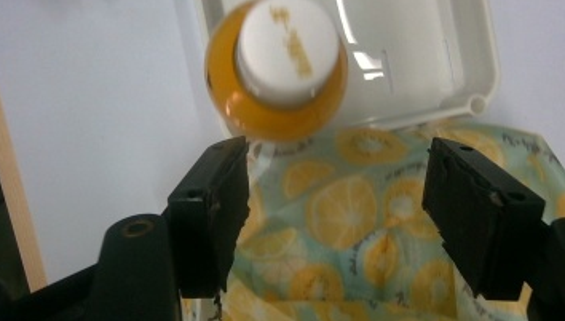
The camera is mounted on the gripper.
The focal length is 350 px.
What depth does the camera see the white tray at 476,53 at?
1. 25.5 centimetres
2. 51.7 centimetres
1.
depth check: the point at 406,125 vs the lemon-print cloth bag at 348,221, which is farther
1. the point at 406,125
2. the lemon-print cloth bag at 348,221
1.
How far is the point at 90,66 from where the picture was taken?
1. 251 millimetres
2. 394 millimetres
1.
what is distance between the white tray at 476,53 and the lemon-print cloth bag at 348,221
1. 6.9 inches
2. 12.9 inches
1.
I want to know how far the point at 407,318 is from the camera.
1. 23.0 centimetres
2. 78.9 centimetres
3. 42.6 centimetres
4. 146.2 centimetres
1.
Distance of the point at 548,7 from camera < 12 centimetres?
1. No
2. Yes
1.
